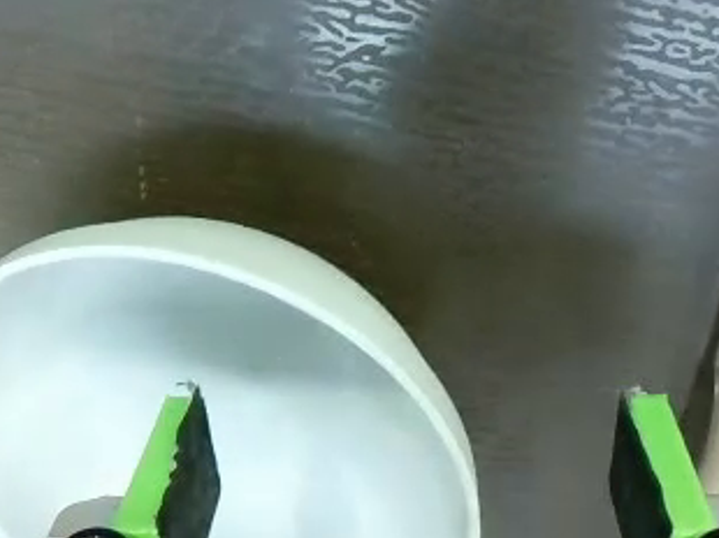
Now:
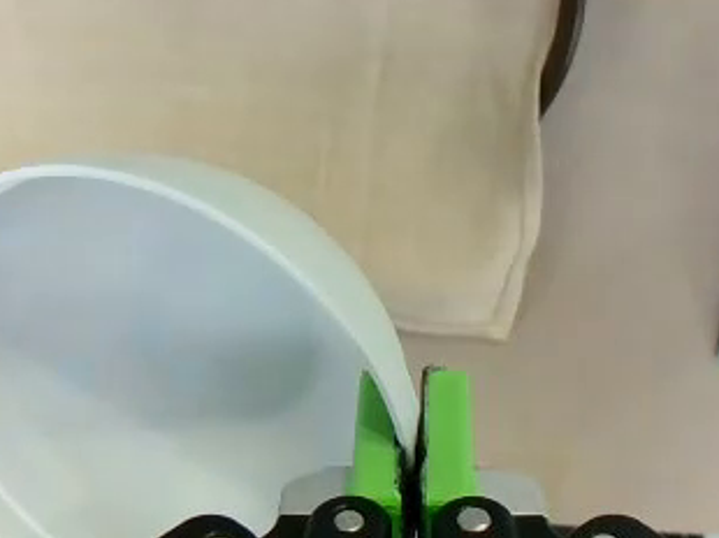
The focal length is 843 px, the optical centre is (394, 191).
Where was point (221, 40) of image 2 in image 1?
hidden
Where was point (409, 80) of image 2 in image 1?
out of view
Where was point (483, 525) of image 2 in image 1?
on the gripper
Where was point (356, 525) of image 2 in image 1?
on the gripper
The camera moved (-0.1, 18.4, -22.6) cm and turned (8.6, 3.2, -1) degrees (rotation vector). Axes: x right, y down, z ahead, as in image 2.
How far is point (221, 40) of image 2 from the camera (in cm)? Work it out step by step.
Match in image 1: hidden, so can't triangulate
Estimated depth ≈ 41.9 cm
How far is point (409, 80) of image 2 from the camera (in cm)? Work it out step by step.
Match in image 1: out of view, so can't triangulate
Estimated depth ≈ 42.0 cm
